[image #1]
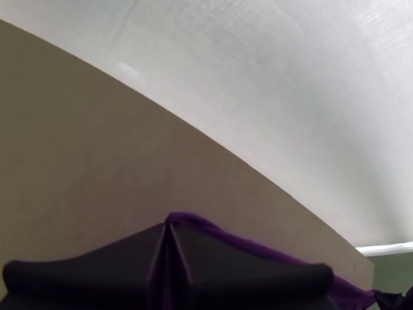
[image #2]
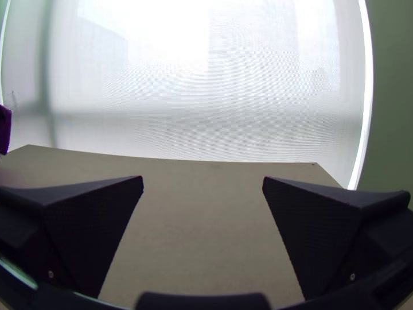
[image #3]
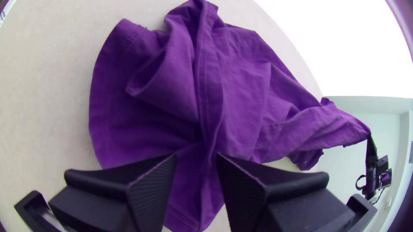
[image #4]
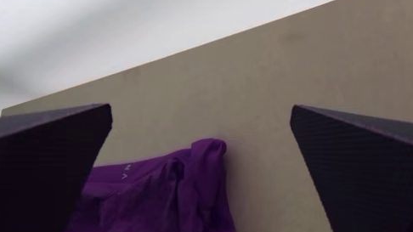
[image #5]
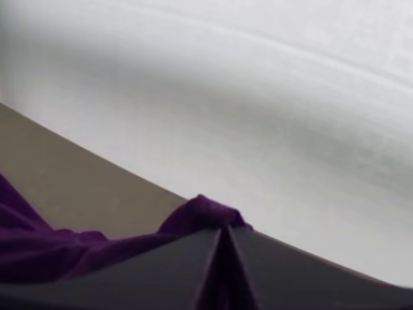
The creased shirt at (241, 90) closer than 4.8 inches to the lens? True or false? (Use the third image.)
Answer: False
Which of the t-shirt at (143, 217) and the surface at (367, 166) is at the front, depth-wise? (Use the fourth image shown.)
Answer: The surface at (367, 166)
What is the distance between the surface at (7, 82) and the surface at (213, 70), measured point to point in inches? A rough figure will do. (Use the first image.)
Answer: ~9 inches
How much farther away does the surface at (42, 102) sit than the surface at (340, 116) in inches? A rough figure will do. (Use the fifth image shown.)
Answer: ~9 inches
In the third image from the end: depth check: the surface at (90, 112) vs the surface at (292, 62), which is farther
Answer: The surface at (292, 62)
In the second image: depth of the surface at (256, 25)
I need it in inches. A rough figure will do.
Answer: ~20 inches
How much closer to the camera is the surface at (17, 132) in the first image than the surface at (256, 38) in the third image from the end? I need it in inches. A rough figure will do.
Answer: 2 inches
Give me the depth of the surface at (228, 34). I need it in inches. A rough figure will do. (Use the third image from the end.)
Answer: ~6 inches
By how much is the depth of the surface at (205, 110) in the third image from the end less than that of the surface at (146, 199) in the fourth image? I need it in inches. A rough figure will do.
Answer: 11 inches
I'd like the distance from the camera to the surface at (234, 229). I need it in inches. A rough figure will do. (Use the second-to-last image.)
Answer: ~14 inches
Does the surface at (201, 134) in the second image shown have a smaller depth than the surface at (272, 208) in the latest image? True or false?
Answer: False
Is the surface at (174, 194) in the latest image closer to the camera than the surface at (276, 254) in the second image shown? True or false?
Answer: False
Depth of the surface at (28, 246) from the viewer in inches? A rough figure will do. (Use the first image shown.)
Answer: ~5 inches
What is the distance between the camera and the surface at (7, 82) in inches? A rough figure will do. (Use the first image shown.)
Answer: ~5 inches
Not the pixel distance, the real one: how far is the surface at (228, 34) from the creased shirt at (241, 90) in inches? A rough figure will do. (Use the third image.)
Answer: ~3 inches
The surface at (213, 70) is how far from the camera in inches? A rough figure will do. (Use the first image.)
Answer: ~11 inches
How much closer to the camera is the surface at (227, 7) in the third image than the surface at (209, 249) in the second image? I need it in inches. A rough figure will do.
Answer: 3 inches
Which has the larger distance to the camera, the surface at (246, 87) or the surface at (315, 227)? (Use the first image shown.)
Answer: The surface at (315, 227)
